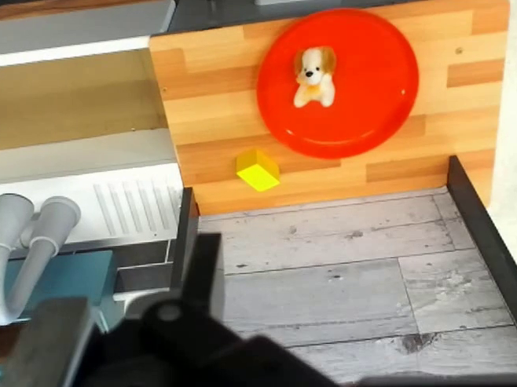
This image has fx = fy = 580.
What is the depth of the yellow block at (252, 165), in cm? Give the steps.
Physical size ≈ 6.0 cm
Edge pixels: (239, 155), (276, 185)
Size in pixels = √((276 - 239)² + (185 - 155)²) = 48 px
Distance from the camera = focal length × physical size / size in pixels = 580 × 6.0 / 48 = 72.5 cm
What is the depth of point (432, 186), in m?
0.723
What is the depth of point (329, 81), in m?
0.601
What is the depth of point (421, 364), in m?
0.538
